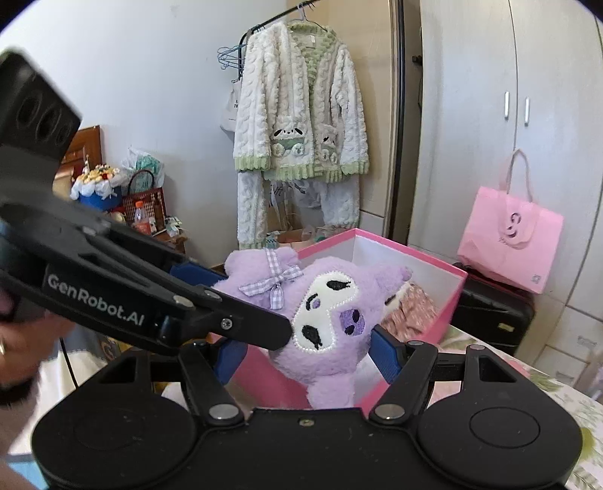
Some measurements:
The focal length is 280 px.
The camera depth at point (269, 259) is 15.6 centimeters.
Of point (247, 363) and point (231, 163), the camera is farther from point (231, 163).
Seen from the camera, point (136, 138) lies at a depth of 108.0 centimeters.
Between point (231, 163) and point (324, 120), the distance is 69.6 centimeters.
Straight-line distance, point (136, 138) to point (353, 333): 143.4 centimeters.
